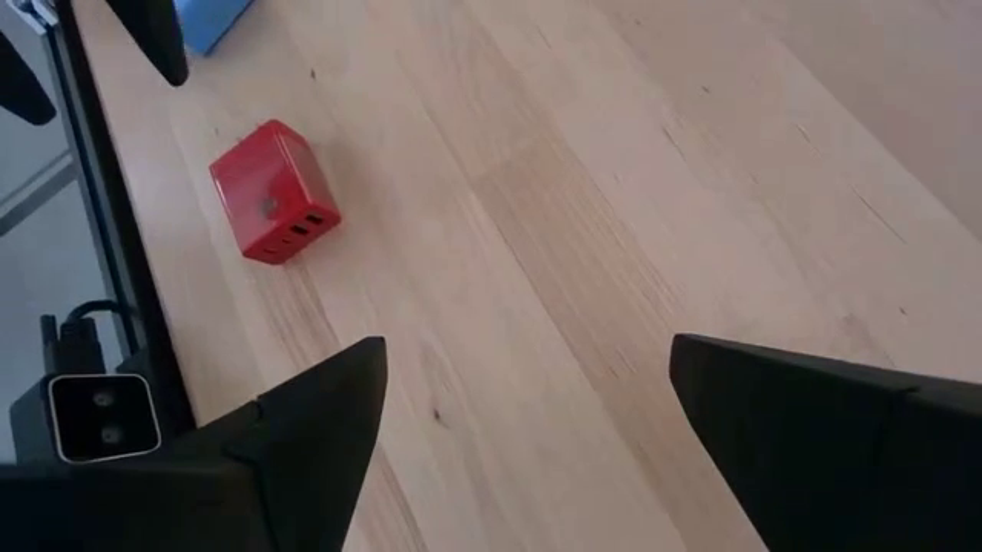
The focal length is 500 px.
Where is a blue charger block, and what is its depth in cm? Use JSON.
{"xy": [203, 37], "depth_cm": 30.1}
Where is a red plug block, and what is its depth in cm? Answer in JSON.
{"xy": [270, 183], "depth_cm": 23.8}
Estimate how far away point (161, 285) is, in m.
0.28
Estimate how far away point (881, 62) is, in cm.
19.1
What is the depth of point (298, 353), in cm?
24.7
